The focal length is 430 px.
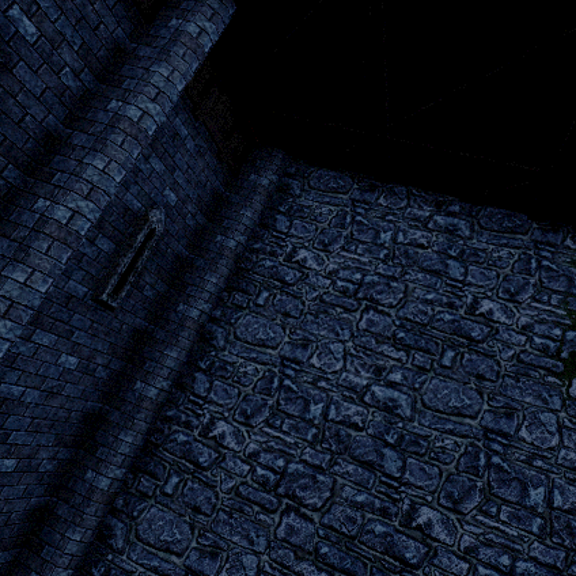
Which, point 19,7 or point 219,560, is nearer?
point 19,7

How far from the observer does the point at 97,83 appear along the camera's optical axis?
5.76 meters

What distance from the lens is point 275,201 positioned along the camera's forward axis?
29.8 ft

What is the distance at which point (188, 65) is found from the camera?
5.83 meters

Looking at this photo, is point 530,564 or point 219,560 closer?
point 530,564

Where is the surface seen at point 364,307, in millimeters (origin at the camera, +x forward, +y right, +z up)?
(7747, 1431, -347)

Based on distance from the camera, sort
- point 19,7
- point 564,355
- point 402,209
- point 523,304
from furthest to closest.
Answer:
point 402,209
point 523,304
point 564,355
point 19,7

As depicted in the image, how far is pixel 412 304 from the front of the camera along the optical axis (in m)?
7.55

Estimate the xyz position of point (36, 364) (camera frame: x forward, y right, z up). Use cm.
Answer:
(638, -334, -102)

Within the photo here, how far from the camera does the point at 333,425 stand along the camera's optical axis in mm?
7127

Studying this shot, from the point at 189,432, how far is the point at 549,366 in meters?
6.06

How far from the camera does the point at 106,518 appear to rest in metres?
7.50

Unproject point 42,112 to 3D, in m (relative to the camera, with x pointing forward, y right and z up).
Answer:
(5.29, -2.76, 2.03)

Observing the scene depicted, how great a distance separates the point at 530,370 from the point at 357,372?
280 centimetres

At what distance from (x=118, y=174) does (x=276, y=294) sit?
3.67 m

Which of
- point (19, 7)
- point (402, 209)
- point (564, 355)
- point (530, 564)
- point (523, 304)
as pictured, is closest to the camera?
point (19, 7)

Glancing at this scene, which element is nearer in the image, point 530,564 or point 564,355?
point 530,564

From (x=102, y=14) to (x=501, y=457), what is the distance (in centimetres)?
810

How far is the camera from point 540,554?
19.0 feet

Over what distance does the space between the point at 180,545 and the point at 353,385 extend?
360 cm

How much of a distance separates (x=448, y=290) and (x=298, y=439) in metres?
3.63

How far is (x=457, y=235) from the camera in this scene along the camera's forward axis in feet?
25.7

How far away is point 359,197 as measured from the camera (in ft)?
28.3
